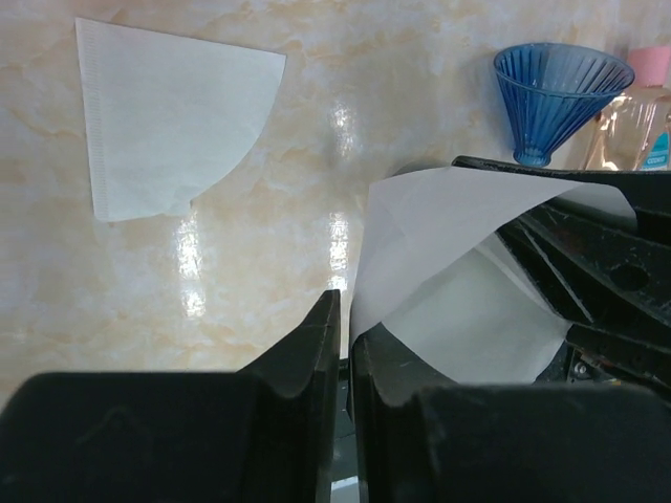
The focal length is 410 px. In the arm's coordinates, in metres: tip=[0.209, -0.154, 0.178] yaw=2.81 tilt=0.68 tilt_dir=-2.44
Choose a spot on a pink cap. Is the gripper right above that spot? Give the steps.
Pink cap: pixel (651, 62)
Where the gripper would land: (257, 216)
Gap right in the image ≈ 0.330 m
Gap up in the image ≈ 0.113 m
Image right, in the arm's axes = (cos(yaw), sin(yaw)) = (cos(2.81), sin(2.81)) = (-0.946, 0.326)
Image up, in the arm's axes = (-sin(yaw), cos(yaw)) = (-0.326, -0.946)
Move = gap right × image right + gap up × image up = 0.330 × (-0.946, 0.326) + 0.113 × (-0.326, -0.946) = (-0.349, 0.001) m
Target = tip + move = (0.209, -0.154) + (-0.349, 0.001) = (-0.140, -0.153) m
Distance to move = √((-0.349)² + 0.001²) = 0.349 m
Lined up (within 0.02 m)? 0.349 ≥ 0.02, so no
